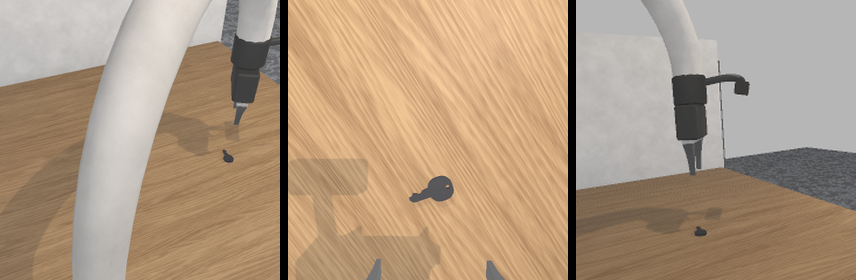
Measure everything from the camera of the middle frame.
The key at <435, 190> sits 10.5 inches from the camera.
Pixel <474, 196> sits 10.8 inches from the camera.
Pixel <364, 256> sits 11.0 inches from the camera.
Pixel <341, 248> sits 10.9 inches from the camera.
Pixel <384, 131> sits 10.2 inches from the camera.
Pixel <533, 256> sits 11.3 inches from the camera.
